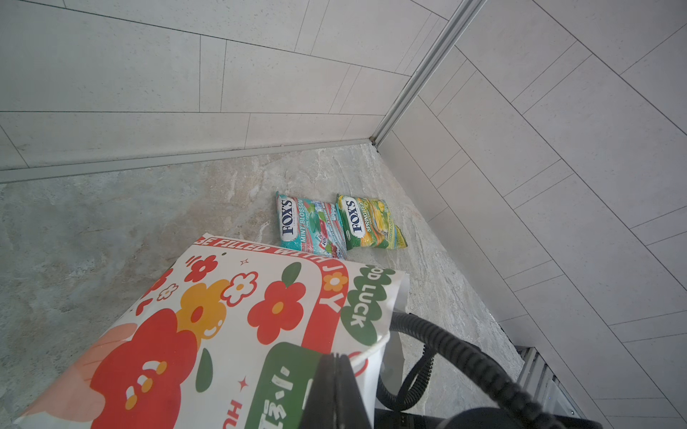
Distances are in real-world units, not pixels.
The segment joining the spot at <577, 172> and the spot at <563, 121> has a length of 11 centimetres.
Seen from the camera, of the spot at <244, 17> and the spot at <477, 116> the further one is the spot at <477, 116>.
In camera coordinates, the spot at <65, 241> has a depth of 32 centimetres.
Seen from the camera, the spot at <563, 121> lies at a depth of 51 centimetres.
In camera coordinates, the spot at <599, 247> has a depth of 52 centimetres.
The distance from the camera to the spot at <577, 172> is 52 centimetres.
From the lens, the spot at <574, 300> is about 58 centimetres away.
